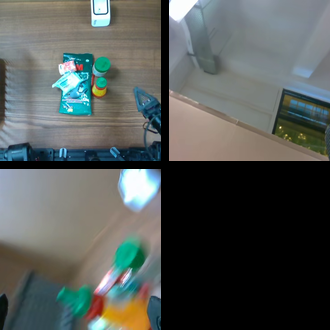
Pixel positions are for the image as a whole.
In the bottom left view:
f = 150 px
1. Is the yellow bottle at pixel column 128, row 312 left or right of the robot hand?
right
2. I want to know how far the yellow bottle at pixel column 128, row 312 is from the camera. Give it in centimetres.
The camera is 20.8 centimeters from the yellow bottle at pixel column 128, row 312.
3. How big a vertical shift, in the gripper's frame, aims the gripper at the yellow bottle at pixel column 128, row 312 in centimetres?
9.8 centimeters down in the wrist view.
